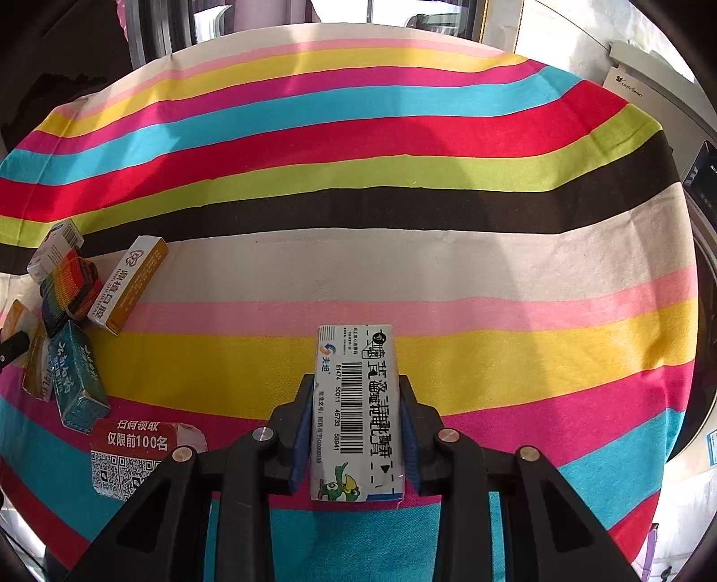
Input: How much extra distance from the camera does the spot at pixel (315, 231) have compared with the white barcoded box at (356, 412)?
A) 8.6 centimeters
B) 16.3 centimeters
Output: A)
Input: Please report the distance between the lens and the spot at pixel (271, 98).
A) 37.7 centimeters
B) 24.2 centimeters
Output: B)
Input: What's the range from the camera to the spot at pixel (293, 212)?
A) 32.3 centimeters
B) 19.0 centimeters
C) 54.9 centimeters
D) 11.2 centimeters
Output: B)
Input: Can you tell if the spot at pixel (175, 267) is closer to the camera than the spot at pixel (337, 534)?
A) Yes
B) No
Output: B)
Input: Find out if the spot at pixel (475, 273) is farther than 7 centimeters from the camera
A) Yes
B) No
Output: A)
